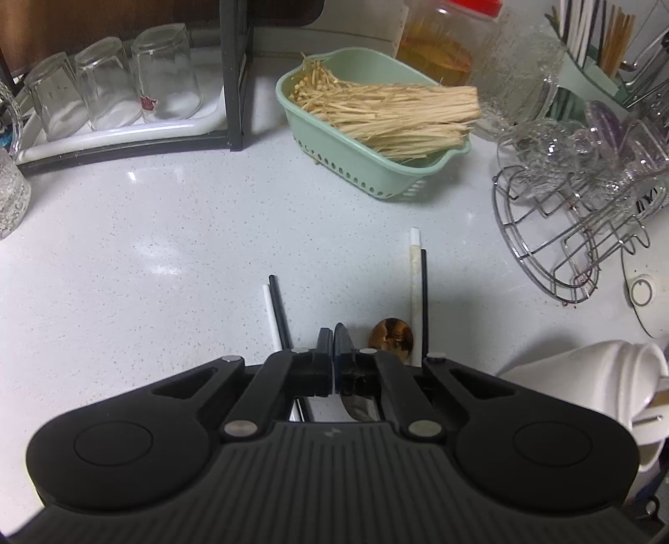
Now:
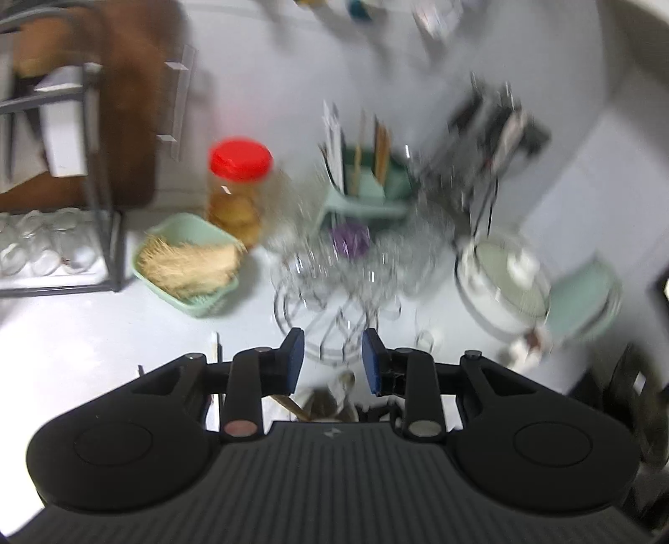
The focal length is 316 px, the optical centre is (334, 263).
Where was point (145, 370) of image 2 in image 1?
[284, 288]
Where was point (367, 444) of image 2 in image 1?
on the gripper
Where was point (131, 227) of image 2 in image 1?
[263, 74]
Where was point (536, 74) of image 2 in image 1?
out of view
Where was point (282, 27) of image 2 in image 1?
out of view
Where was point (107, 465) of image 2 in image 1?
on the gripper
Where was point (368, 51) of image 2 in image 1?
out of view
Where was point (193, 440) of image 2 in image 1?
on the gripper
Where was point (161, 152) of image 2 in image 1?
out of view
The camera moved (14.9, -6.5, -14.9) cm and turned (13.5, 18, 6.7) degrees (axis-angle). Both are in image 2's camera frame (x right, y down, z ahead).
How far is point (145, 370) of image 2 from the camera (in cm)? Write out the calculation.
Same point in image 1: (284, 288)
Lens distortion: too large to triangulate
Estimated depth ~ 32.8 cm
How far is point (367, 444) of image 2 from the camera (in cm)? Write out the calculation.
Same point in image 1: it moves with the camera, so can't triangulate
Estimated depth ~ 5.5 cm
